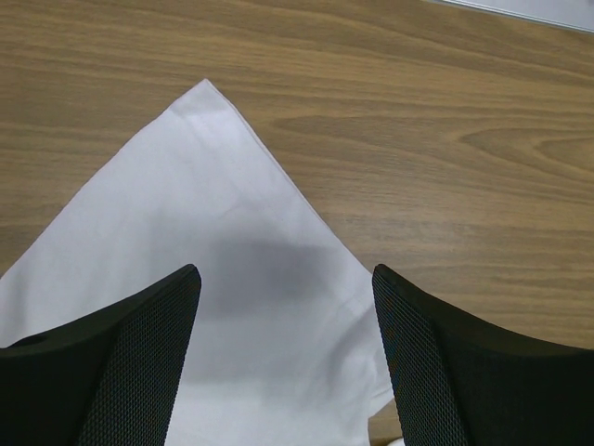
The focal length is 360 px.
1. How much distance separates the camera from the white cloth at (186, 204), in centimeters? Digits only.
16.6
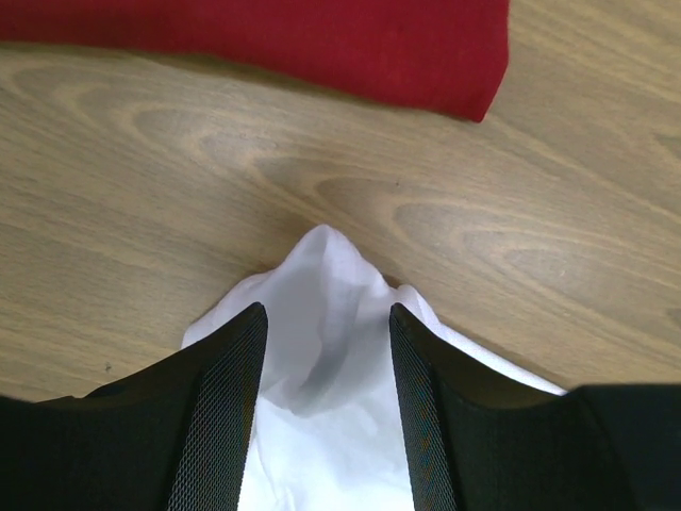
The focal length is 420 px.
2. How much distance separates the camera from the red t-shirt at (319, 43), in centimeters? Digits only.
14.5
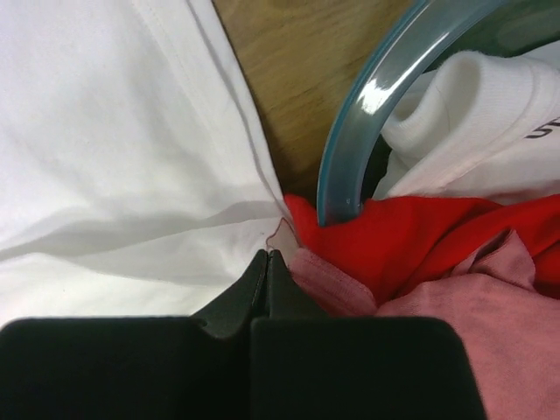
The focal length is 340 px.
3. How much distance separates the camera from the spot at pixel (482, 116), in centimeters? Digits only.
12.4
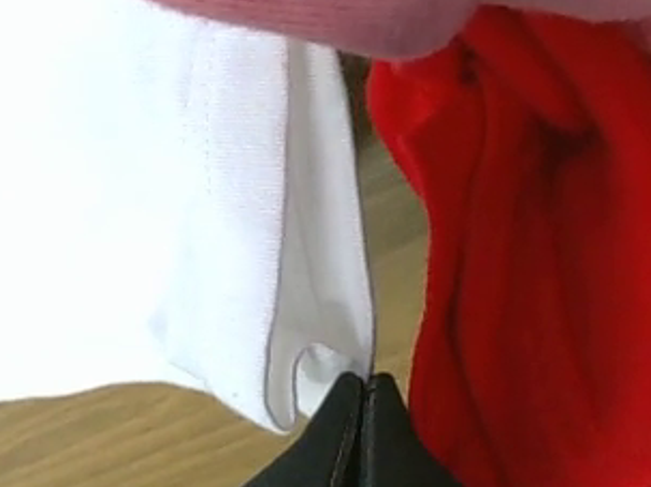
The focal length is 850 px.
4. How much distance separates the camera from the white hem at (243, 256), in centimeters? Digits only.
17.8
